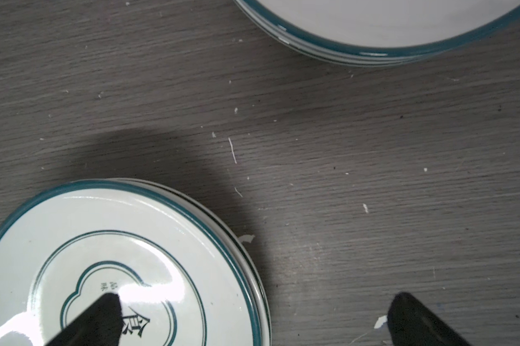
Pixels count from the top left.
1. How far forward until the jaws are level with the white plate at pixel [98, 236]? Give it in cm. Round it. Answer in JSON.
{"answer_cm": 6}
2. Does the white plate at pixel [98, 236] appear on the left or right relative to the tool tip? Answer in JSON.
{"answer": "left"}
